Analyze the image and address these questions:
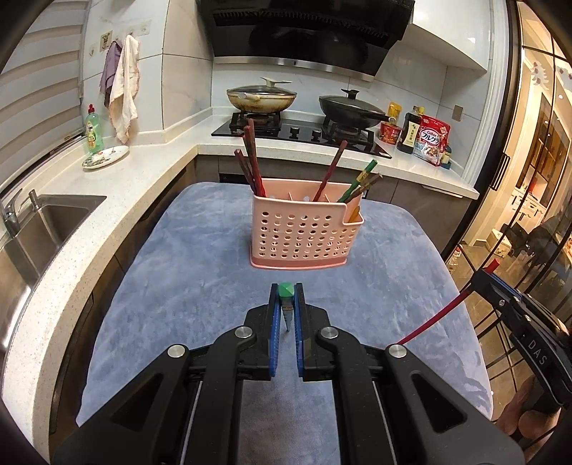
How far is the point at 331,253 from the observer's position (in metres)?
0.388

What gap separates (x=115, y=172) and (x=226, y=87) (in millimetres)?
874

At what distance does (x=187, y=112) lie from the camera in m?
0.831

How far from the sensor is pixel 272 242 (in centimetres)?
35.3

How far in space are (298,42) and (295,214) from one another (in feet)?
3.387

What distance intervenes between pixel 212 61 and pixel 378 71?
959mm

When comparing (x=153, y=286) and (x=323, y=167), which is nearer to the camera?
(x=153, y=286)

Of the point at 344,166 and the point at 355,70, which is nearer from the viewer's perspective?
the point at 344,166

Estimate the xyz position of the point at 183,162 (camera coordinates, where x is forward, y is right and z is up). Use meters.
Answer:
(0.615, -0.325, 0.220)

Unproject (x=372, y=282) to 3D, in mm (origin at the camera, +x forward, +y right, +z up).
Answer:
(391, 164, -97)

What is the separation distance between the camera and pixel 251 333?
0.074 meters

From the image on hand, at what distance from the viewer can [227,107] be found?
1.121 metres

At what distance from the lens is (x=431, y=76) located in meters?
0.905

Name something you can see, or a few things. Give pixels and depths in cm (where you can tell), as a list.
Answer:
- grey-blue plush cloth (186, 271): 35.3 cm
- pink perforated plastic utensil basket (304, 233): 34.1 cm
- slim green chopstick (286, 290)

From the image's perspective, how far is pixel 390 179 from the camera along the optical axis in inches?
31.37

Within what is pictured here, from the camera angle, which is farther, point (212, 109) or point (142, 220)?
point (212, 109)

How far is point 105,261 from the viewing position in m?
0.298

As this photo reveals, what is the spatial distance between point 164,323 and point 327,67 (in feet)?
4.182
